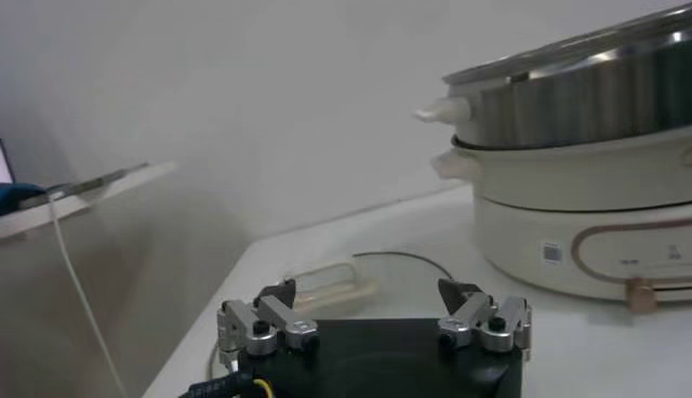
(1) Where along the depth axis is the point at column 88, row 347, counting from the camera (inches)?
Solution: 35.7 inches
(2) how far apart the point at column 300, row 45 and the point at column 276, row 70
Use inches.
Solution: 2.5 inches
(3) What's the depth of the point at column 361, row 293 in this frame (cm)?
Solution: 40.8 centimeters
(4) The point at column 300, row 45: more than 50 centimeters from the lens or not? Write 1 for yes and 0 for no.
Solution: 1
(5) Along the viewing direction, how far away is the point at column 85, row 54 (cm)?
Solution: 69.2 centimeters
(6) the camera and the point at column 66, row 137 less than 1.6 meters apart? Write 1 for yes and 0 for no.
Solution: 1
